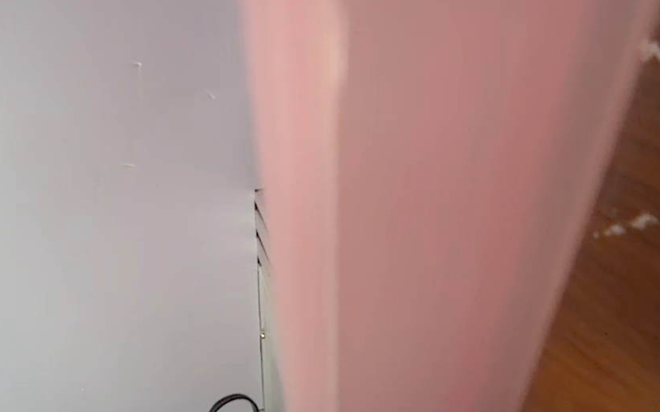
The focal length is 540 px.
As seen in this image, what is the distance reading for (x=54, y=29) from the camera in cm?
37.8

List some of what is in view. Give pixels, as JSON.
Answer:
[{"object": "pink pencil case", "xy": [450, 95]}]

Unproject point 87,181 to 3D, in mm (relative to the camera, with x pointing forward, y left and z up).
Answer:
(448, 200, 21)

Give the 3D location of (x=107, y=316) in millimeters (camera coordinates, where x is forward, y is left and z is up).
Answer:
(525, 211, -97)

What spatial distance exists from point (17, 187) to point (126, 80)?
0.396ft

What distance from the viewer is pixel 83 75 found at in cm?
40.2

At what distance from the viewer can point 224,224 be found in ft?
1.687

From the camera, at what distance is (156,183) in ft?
1.536

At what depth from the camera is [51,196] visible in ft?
1.458

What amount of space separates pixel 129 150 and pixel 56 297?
0.153 m

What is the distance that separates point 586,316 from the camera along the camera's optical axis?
120 mm

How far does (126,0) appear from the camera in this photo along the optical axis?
382 mm

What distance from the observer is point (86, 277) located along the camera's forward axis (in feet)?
1.626

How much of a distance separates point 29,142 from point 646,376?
1.421 ft
